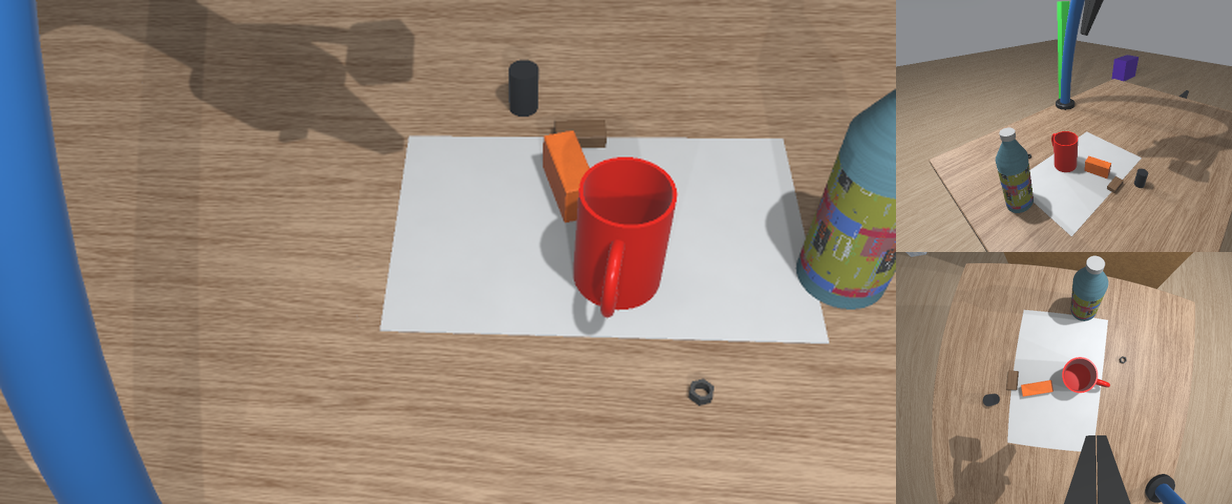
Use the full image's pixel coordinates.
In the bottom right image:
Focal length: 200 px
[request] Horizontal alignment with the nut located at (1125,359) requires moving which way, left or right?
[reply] right
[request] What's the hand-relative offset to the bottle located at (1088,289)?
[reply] left: 0.011 m, up: 0.139 m, forward: 0.250 m
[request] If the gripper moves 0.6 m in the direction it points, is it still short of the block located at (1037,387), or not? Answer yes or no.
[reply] no
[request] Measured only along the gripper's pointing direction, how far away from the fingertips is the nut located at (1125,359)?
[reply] about 0.382 m
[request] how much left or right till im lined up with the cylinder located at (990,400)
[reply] left: 0.235 m
